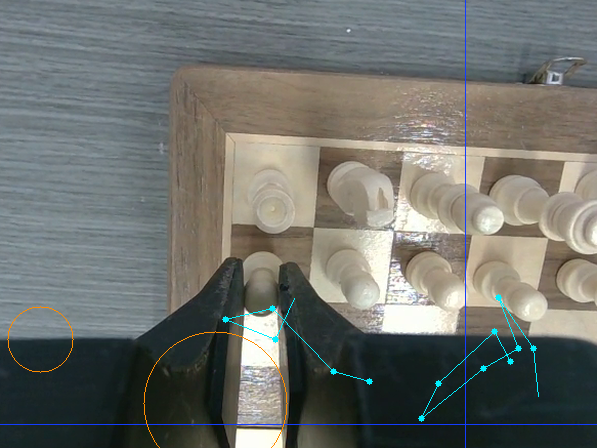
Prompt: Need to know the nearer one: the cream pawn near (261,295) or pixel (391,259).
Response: cream pawn near (261,295)

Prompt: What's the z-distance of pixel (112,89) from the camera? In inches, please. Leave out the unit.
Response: 6.7

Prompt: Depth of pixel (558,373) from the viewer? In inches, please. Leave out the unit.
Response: 1.3

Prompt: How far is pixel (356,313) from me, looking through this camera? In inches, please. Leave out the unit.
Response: 7.0

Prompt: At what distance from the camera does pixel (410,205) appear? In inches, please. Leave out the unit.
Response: 6.7

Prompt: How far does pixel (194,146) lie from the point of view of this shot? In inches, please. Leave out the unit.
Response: 6.1

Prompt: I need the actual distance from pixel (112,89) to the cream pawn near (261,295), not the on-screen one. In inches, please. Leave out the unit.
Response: 4.1

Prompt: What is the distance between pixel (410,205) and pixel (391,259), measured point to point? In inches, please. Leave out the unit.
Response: 0.9

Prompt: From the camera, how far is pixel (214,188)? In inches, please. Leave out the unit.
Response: 6.3

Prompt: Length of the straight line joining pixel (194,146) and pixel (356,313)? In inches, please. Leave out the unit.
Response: 3.5

